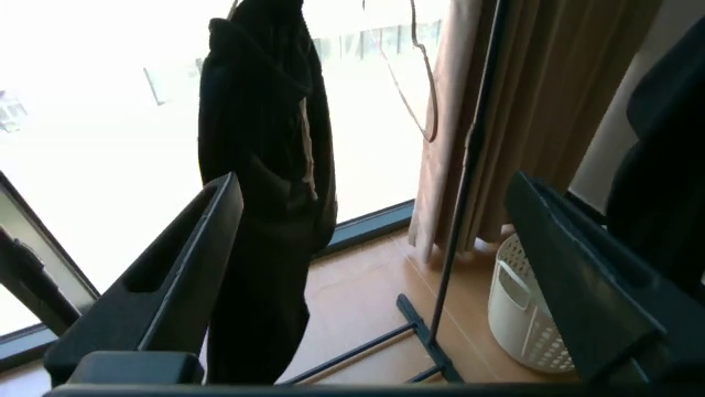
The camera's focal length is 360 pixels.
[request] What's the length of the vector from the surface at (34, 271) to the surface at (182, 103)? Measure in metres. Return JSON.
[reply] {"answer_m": 0.691}
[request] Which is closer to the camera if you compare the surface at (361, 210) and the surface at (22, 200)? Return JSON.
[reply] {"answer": "surface at (22, 200)"}
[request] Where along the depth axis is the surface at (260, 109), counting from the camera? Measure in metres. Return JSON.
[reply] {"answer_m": 0.399}
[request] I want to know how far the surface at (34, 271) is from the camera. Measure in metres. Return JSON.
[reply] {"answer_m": 0.524}
